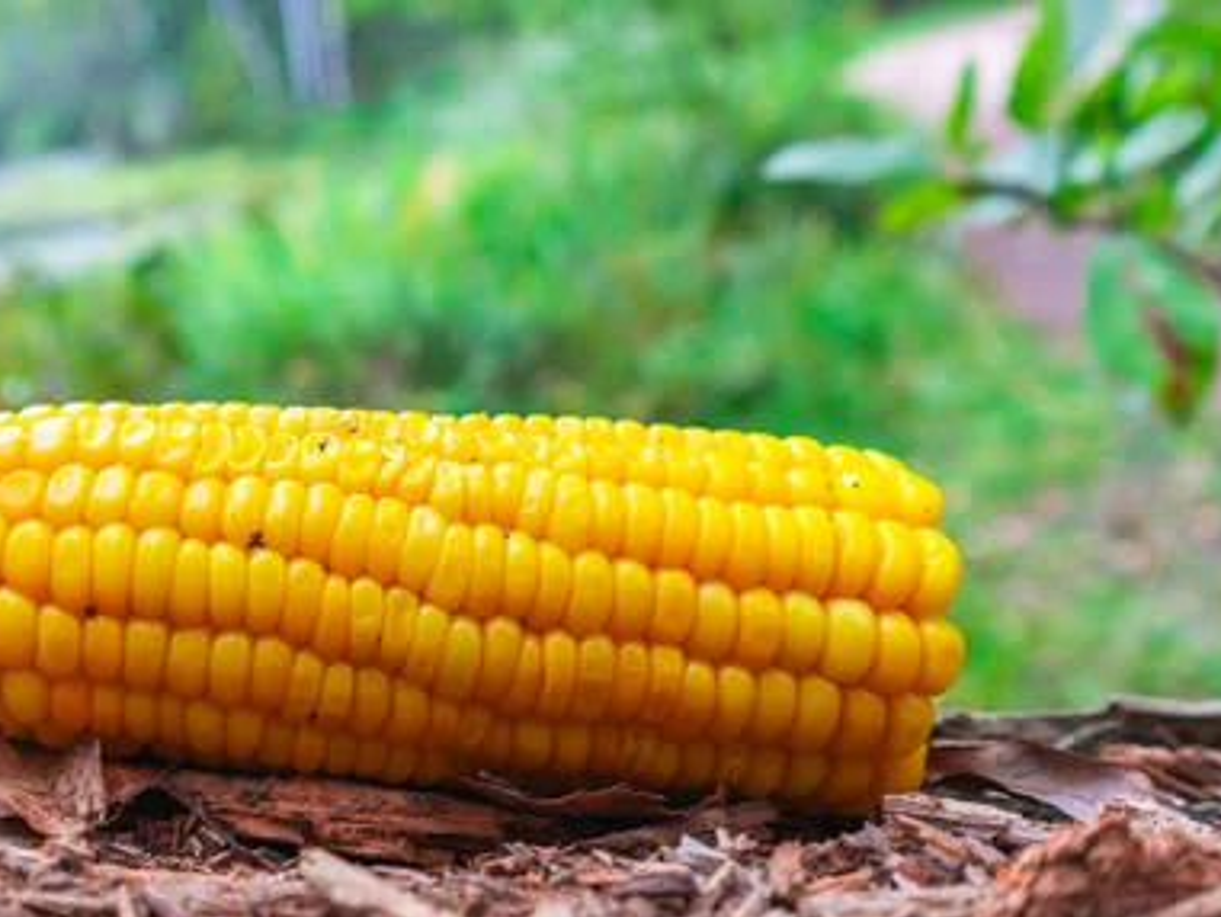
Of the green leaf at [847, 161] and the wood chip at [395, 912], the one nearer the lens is the wood chip.
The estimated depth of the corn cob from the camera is 0.239 m.
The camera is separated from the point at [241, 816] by 0.245 m.
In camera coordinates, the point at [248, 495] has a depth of 0.242 m.
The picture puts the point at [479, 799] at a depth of 0.252 m.
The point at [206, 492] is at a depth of 0.243 m.
